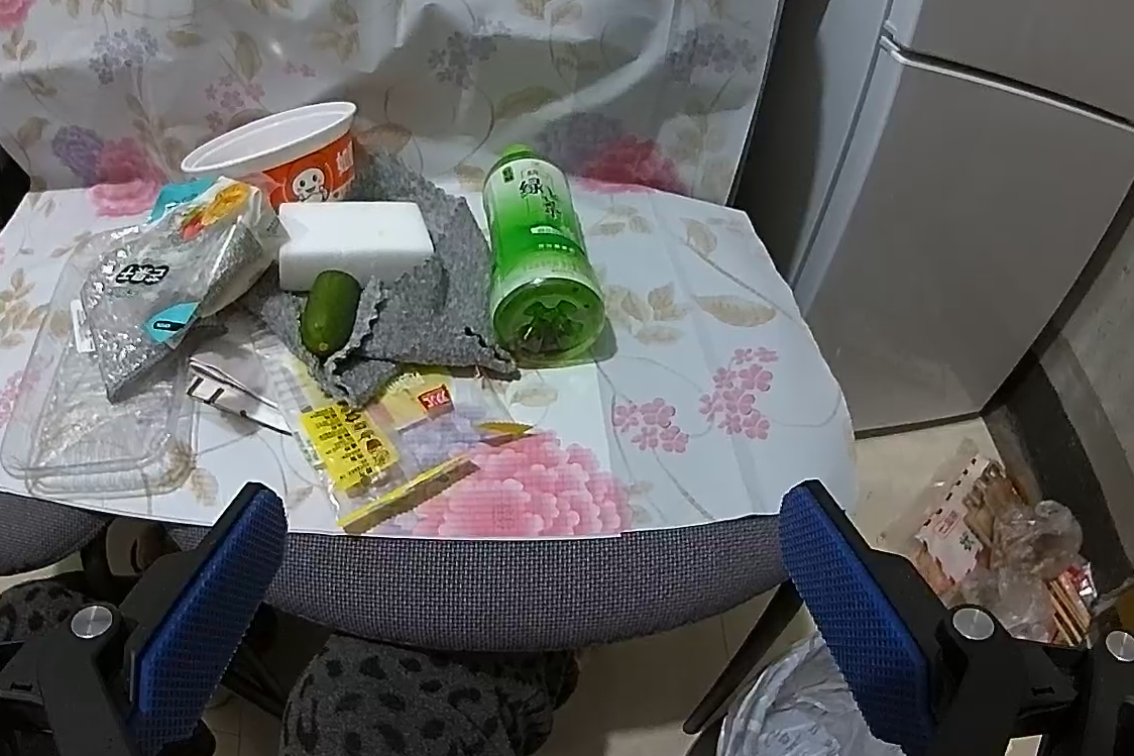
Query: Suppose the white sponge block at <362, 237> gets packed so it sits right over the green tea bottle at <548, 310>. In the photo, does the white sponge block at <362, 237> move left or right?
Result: Right
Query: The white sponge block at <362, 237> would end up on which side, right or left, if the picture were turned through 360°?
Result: Left
